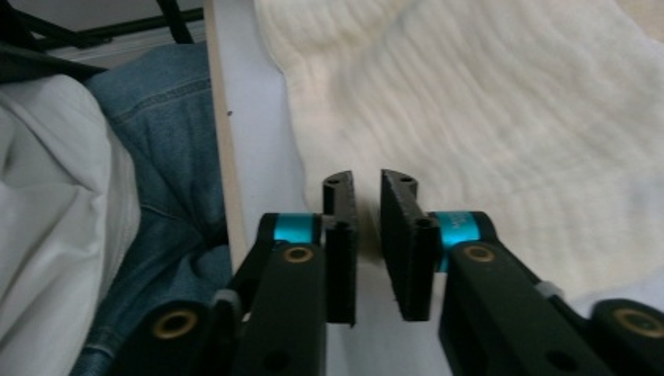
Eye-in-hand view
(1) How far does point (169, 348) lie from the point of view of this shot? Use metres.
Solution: 0.048 metres
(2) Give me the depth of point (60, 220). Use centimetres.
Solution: 21.1 centimetres
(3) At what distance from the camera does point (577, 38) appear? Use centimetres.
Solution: 17.5 centimetres
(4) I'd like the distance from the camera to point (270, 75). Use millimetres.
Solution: 191 millimetres
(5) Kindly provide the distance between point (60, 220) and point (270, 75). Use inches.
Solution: 6.3 inches
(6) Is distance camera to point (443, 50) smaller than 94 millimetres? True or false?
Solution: false
